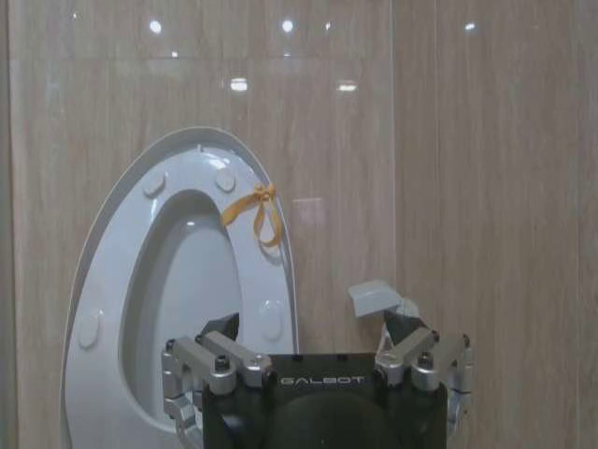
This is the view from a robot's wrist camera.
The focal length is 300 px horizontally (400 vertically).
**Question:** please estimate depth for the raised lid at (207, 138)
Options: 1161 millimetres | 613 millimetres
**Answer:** 613 millimetres

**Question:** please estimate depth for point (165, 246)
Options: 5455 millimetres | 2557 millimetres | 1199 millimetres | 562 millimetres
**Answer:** 562 millimetres

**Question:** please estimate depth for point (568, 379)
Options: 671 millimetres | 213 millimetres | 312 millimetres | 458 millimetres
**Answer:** 312 millimetres

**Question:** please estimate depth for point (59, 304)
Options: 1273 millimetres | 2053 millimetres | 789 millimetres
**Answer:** 789 millimetres

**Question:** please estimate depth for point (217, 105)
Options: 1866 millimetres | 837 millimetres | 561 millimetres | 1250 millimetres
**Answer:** 837 millimetres

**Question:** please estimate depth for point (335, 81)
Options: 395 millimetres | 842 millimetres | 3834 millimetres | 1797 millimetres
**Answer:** 842 millimetres

